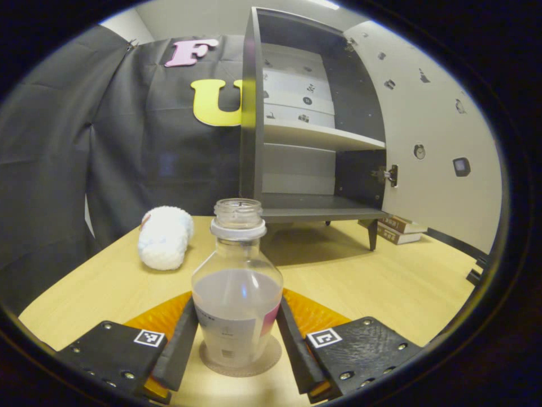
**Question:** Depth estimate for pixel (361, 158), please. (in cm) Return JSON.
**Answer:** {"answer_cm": 53.2}

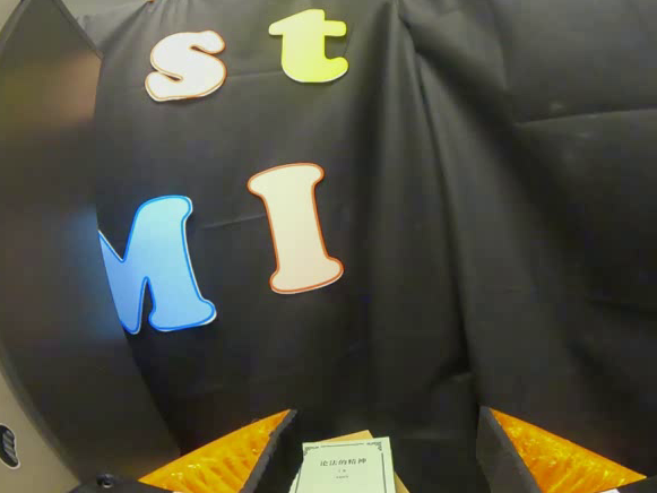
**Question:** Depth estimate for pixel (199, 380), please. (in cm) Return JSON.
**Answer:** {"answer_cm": 69.7}

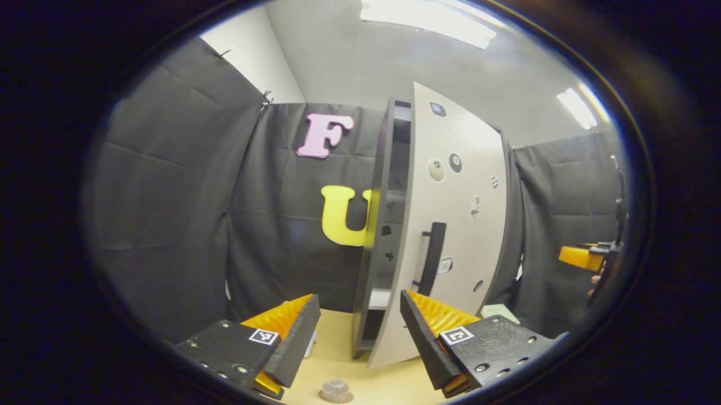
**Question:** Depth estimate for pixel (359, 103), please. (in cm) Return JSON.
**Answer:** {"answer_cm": 262.2}

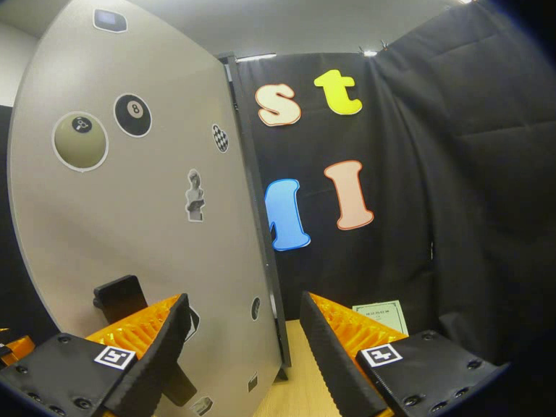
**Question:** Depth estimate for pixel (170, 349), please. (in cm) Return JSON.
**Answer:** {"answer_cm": 8.8}

